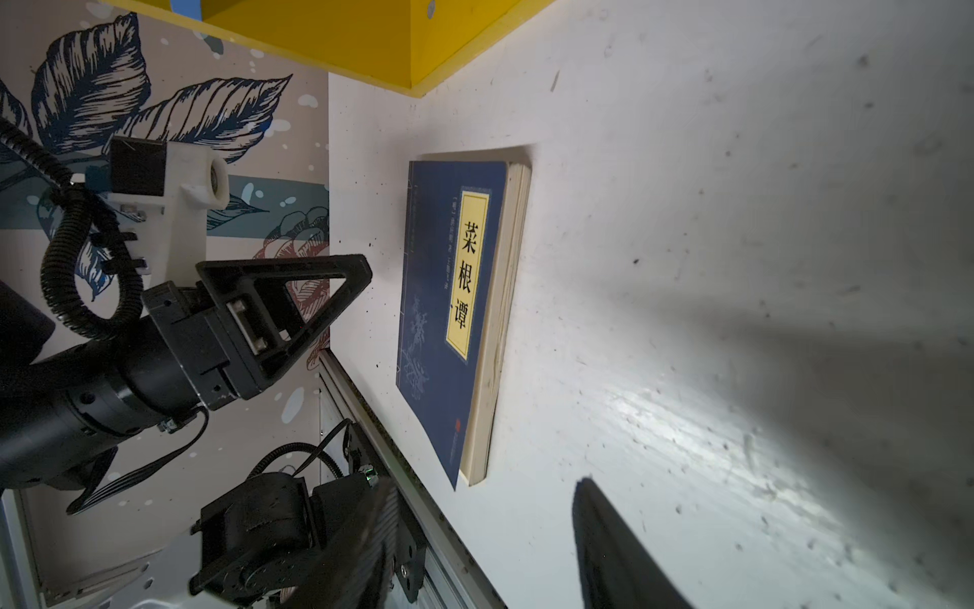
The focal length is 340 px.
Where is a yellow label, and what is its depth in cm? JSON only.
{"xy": [472, 199], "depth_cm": 19.9}
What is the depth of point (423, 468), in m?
0.302
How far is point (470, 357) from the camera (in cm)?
20.7
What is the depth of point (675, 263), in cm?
12.3
